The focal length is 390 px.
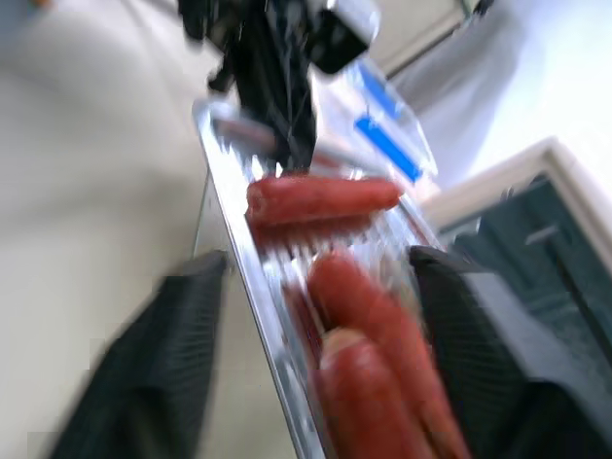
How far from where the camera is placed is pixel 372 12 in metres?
0.216

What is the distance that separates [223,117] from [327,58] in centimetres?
8.5

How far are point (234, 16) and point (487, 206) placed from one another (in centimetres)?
20.7

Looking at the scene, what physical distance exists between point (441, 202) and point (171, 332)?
10.05 inches

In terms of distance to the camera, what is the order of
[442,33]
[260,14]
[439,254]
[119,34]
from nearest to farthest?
[439,254] → [260,14] → [119,34] → [442,33]

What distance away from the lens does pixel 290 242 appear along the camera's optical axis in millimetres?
170

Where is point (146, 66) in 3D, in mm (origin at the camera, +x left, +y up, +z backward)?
(111, 114, -264)

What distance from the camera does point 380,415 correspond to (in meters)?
0.104

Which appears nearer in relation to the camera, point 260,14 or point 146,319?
point 146,319

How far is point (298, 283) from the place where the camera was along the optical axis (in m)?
0.159

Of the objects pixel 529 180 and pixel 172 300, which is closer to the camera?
pixel 172 300

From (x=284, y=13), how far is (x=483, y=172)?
0.174 metres

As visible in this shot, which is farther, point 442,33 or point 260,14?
point 442,33

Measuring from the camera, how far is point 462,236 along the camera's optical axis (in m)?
0.297

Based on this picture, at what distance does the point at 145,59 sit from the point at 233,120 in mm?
144

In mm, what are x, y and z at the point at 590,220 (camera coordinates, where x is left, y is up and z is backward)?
(-152, 5, -204)

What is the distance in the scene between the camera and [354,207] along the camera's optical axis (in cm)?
18.8

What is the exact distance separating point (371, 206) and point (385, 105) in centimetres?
44.9

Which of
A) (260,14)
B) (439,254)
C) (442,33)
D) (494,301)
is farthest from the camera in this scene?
(442,33)

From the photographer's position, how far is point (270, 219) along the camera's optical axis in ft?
0.521

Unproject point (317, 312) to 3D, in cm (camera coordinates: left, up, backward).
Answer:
(-0.5, -3.3, -15.3)

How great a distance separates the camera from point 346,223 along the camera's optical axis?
0.646ft

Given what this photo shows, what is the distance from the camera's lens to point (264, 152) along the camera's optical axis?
185 millimetres
